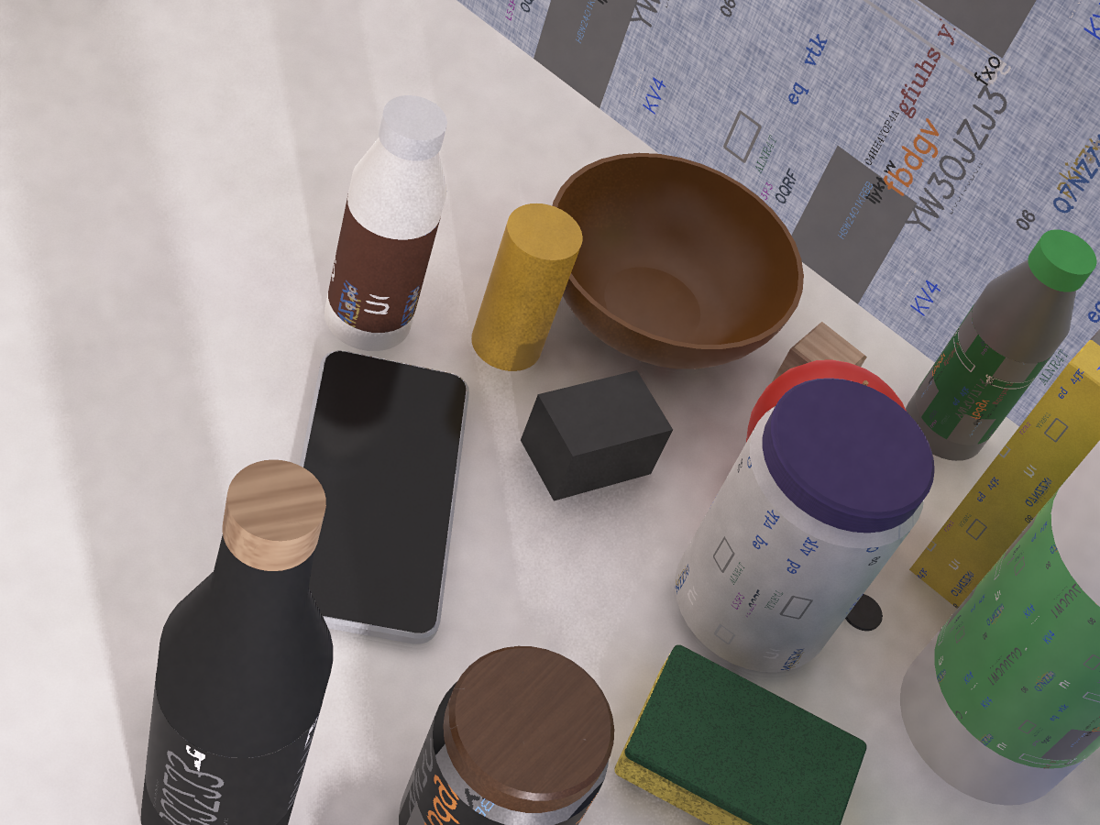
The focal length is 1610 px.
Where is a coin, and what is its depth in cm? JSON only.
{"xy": [865, 614], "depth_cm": 80.9}
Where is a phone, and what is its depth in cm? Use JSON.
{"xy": [384, 492], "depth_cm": 77.6}
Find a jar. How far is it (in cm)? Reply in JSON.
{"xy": [803, 523], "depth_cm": 68.4}
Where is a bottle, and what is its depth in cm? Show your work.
Pixel: (389, 227)
Endpoints: (343, 213), (436, 233)
Apparent size = sqrt((436 - 343)^2 + (233 - 213)^2) = 95 px
Physical size ≈ 4.5 cm
Distance from the camera = focal length * physical size / apparent size = 1610 * 4.5 / 95 = 76.3 cm
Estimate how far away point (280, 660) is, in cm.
53.3
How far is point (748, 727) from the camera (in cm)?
72.6
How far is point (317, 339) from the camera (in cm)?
83.4
